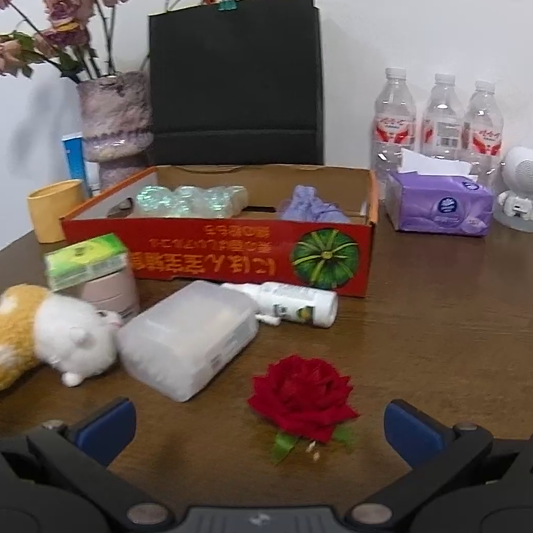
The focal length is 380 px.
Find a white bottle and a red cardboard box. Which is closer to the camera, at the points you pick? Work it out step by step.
White bottle: pixel (291, 303), depth ≈ 29.9 cm
Red cardboard box: pixel (209, 254), depth ≈ 35.3 cm
Comparison: 29.9 < 35.3
Closer to the camera: white bottle
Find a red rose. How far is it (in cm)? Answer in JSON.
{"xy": [302, 395], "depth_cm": 20.4}
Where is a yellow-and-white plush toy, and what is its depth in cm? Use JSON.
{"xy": [45, 337], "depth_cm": 24.7}
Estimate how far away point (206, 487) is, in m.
0.188
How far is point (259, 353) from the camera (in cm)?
28.3
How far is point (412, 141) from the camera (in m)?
0.508
